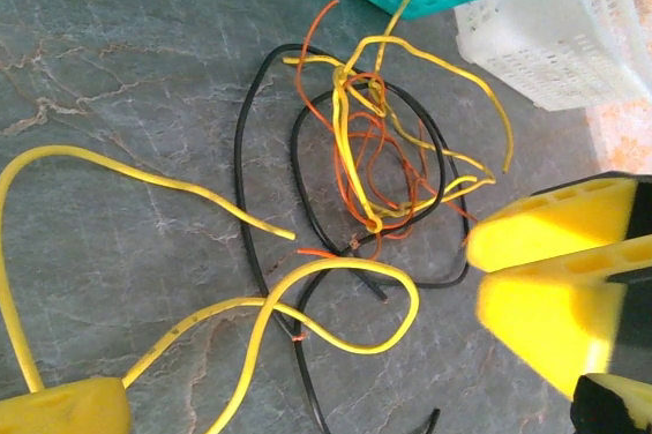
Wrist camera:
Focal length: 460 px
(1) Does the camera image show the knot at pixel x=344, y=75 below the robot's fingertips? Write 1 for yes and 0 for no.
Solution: 0
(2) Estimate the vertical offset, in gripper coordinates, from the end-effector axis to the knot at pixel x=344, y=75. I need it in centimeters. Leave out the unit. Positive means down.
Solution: -4.7
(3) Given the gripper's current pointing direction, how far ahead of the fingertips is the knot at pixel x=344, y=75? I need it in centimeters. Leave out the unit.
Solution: 13.9
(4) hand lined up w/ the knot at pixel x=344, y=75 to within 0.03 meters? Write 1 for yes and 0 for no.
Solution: 0
